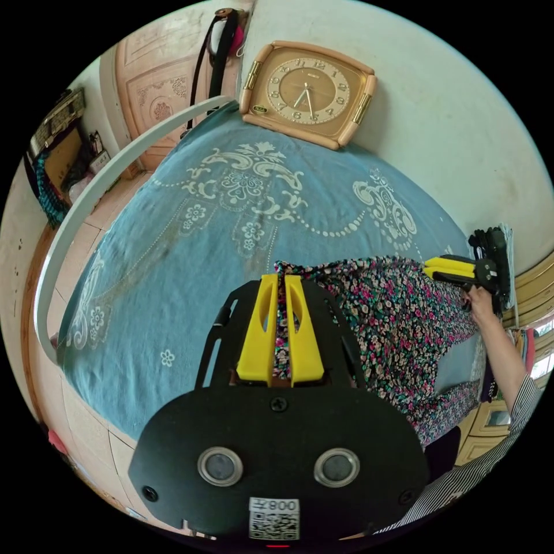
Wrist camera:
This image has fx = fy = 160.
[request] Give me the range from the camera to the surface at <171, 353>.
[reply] That's 19.7 centimeters.
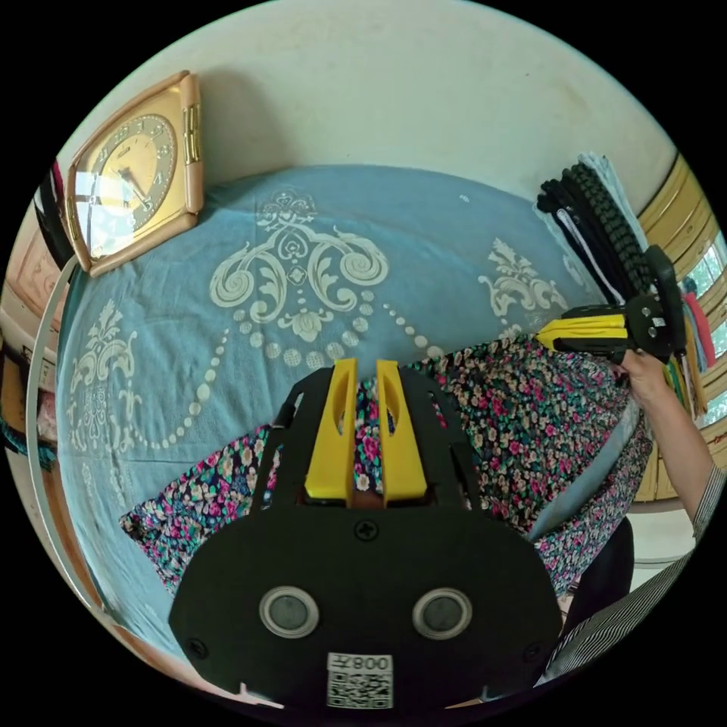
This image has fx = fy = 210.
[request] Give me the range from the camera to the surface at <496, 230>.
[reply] That's 35.9 centimeters.
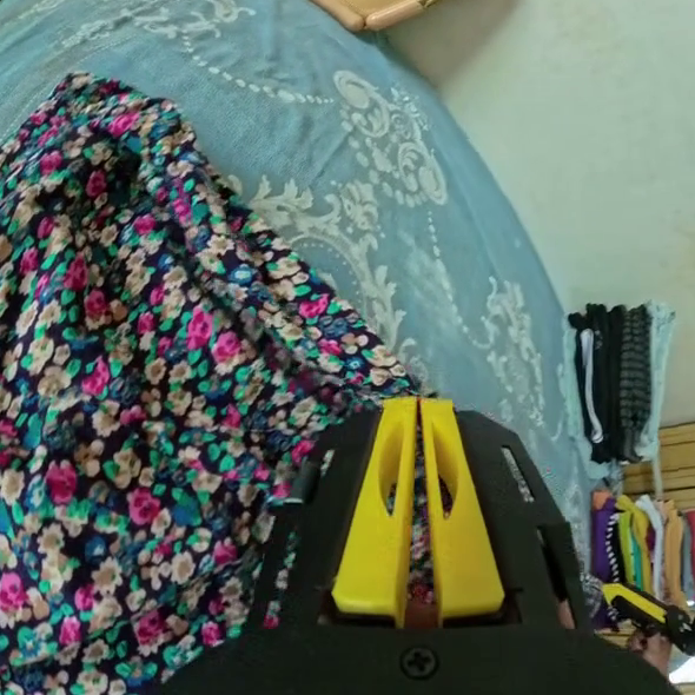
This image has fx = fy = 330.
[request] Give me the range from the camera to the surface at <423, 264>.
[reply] That's 40.1 centimeters.
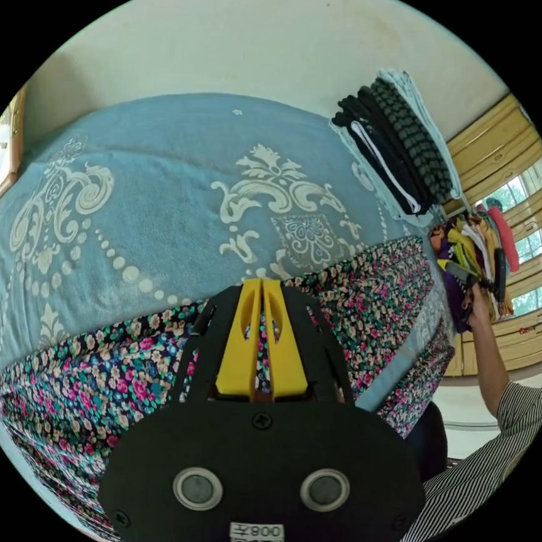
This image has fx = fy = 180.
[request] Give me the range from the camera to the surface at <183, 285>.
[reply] That's 18.8 centimeters.
